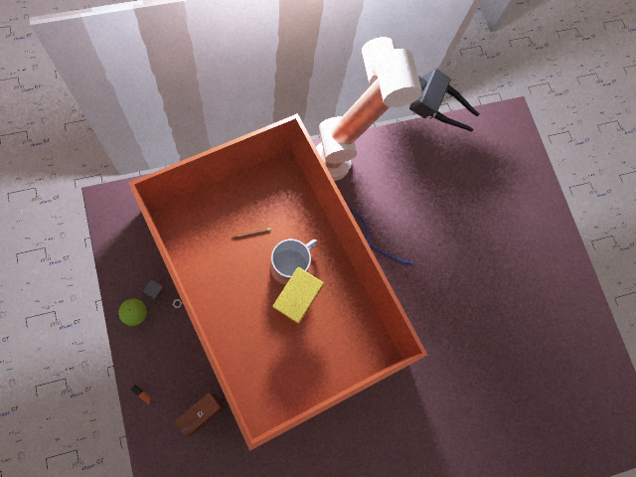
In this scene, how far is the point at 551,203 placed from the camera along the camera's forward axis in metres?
1.478

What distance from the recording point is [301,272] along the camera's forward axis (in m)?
1.234

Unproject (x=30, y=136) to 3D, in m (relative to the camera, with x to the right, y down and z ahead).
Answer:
(-1.080, -0.382, 2.132)

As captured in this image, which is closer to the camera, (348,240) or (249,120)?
(348,240)

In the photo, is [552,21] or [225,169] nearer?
[225,169]

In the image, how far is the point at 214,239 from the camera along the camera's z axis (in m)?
1.356

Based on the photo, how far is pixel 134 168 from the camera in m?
2.103

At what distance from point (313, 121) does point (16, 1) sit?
1311 millimetres

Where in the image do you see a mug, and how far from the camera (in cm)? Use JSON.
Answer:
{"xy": [290, 258], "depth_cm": 135.8}

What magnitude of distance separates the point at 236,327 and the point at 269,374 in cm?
13.1

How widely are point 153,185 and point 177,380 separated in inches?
17.10

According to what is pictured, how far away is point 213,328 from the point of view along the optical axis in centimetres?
129.8

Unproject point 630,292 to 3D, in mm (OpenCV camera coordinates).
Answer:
(1212, 210, 2204)

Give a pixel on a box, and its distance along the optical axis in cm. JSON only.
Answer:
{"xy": [199, 414], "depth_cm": 107.8}

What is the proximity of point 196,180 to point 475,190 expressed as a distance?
0.705 m

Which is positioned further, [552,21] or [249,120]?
[552,21]

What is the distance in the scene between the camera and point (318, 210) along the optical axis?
1.404 m

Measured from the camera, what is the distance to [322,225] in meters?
1.394

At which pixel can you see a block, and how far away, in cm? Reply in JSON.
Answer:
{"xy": [154, 290], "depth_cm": 127.8}

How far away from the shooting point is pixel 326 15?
154.2cm

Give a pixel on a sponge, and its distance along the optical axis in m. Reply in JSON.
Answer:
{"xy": [298, 295], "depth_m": 1.224}
